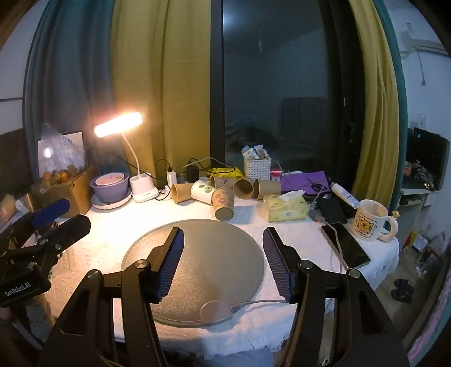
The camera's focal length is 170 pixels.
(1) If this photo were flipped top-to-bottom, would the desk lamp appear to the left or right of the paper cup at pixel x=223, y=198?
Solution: left
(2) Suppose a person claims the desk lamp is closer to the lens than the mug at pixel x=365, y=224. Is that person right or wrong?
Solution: wrong
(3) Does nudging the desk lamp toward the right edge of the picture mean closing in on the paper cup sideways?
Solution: yes
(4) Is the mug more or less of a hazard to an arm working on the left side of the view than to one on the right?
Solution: less
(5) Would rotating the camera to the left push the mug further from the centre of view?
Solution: yes
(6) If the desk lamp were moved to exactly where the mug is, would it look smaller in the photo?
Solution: no
